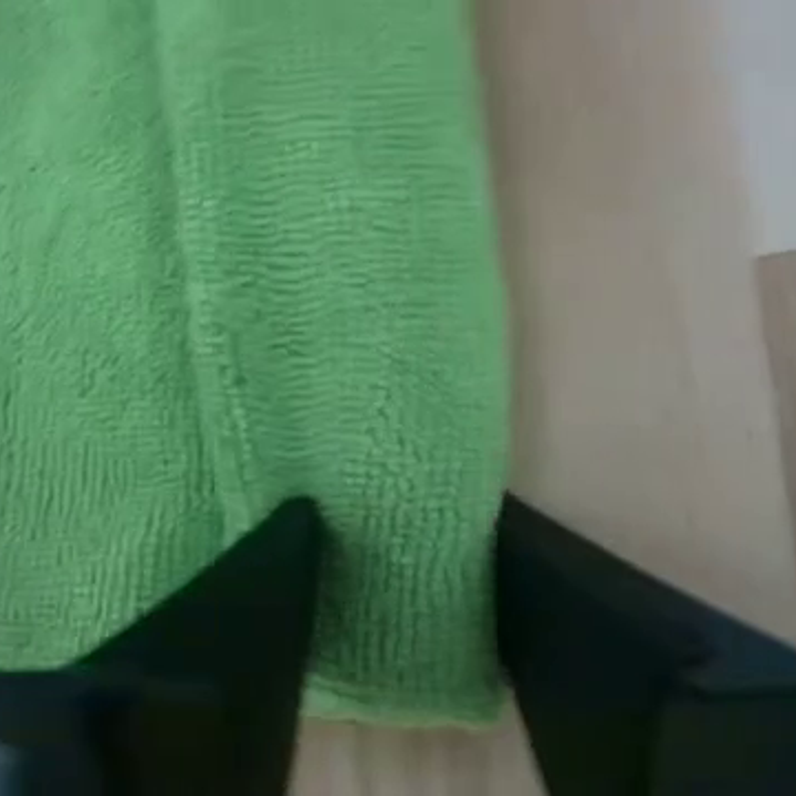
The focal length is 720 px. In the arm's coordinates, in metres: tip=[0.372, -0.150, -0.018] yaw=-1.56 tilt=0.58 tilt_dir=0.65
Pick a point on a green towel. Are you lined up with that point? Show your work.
Green towel: pixel (204, 339)
Where the gripper would land: (392, 529)
Offset right in the image ≈ -0.028 m
Offset up in the image ≈ 0.030 m
Image right, in the arm's axes = (cos(yaw), sin(yaw)) = (cos(-1.56), sin(-1.56)) = (0.011, -1.000)
Image up, in the arm's axes = (-sin(yaw), cos(yaw)) = (1.000, 0.011)
Move = offset right × image right + offset up × image up = -0.028 × (0.011, -1.000) + 0.030 × (1.000, 0.011) = (0.030, 0.028) m
Goal = tip + move = (0.372, -0.150) + (0.030, 0.028) = (0.402, -0.122) m
Length of the move = √(0.030² + 0.028²) = 0.041 m
Lined up (within 0.02 m)? 0.041 ≥ 0.02, so no
